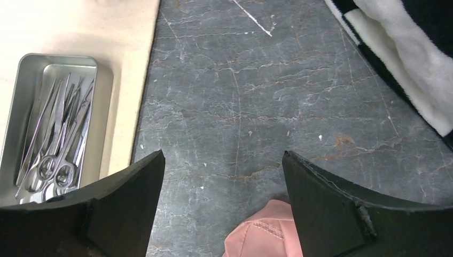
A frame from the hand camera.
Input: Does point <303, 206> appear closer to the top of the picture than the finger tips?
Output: No.
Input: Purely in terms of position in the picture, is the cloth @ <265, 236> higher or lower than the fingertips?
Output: The cloth @ <265, 236> is lower in the picture.
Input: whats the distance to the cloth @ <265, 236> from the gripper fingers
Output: About 4.9 in straight-line.
